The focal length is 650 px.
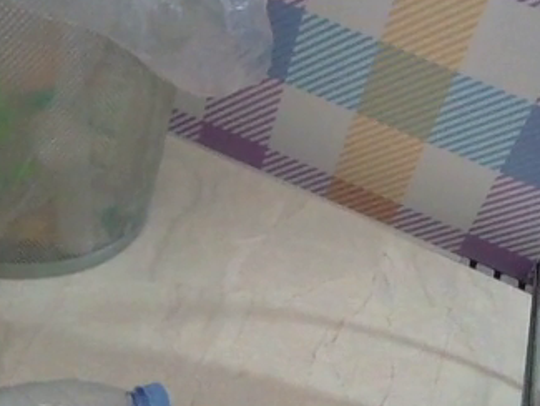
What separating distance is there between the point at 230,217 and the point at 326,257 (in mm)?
104

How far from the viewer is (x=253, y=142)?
31.91 inches

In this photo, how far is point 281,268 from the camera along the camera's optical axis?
0.615 meters

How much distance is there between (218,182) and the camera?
703 millimetres

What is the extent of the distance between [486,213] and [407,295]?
17.9 cm

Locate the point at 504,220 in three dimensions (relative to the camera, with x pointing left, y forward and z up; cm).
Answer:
(-27.1, 73.3, -2.0)

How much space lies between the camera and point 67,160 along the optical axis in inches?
18.96

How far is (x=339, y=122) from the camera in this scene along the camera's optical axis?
0.753m

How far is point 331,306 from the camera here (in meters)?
0.588

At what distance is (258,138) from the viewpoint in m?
0.805

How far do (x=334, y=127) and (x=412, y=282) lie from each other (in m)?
0.213

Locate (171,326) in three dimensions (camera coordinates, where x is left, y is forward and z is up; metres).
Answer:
(0.078, 0.530, -0.100)

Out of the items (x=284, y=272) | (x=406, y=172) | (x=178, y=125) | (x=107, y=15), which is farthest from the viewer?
(x=178, y=125)

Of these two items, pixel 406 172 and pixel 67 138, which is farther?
pixel 406 172

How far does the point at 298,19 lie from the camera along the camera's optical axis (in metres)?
0.713

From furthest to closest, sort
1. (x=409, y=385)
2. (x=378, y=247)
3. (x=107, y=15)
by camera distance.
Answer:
(x=378, y=247)
(x=409, y=385)
(x=107, y=15)

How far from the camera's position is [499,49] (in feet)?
2.123

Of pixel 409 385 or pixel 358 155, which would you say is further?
pixel 358 155

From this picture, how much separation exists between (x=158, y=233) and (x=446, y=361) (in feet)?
0.939

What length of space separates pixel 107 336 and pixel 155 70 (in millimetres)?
204

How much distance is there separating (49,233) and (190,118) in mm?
342

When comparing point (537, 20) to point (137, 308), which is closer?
point (137, 308)

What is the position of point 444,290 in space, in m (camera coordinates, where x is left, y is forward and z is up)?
(-0.176, 0.642, -0.088)
